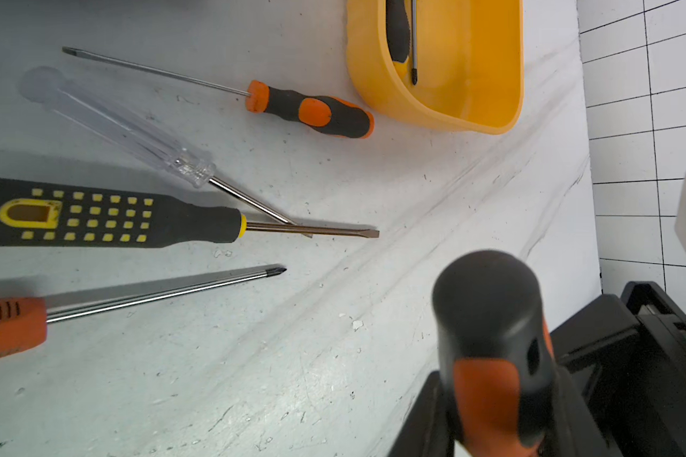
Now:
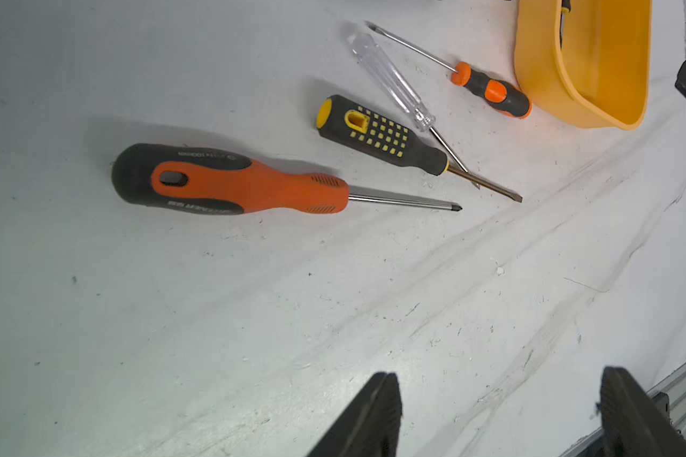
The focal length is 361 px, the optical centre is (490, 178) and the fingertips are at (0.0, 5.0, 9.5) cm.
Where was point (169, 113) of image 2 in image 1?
out of view
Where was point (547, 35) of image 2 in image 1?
[374, 39]
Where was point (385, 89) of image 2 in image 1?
[113, 141]
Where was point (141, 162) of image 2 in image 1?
out of view
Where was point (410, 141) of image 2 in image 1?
[161, 214]
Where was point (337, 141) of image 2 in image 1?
[7, 245]
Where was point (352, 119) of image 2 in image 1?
[19, 213]
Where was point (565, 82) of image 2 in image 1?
[405, 95]
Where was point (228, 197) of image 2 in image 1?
out of view
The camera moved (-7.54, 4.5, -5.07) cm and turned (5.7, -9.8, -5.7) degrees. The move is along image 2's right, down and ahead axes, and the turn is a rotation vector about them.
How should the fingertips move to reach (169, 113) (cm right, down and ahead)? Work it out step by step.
Same point in image 1: out of view, so can't triangulate
Depth by eye ≈ 18.2 cm
Right of the camera ≈ -16.3 cm
Down from the camera ≈ -3.1 cm
Offset = (right, down, depth) − fingertips = (-16.3, -3.1, 18.2) − (0.0, 5.0, 9.5) = (-16.3, -8.1, 8.7) cm
If I closed now, would that point be between the fingertips? no
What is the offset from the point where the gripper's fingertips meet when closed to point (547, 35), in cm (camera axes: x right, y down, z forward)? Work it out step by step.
Same point in image 1: (374, 39)
Lens distortion: small
Without the rotation = (374, 39) rotated by (-5.7, 9.8, 5.7) degrees = (453, 76)
Disparity in x = 453 − 547 = -94 px
Pixels from centre = 453 − 490 = -37 px
Depth = (focal length × move right − pixels from centre × move ahead) ÷ disparity = (361 × (-7.54) − (-37) × (-5.07)) ÷ (-94) = (-2721.94 − 187.59) ÷ (-94) = -2909.53 ÷ (-94) = 31.0 cm
Right of the camera ≈ 4.9 cm
Down from the camera ≈ -11.5 cm
Offset = (right, down, depth) − fingertips = (4.9, -11.5, 31.0) − (0.0, 5.0, 9.5) = (4.9, -16.5, 21.5) cm
If I closed now, would that point be between the fingertips? no
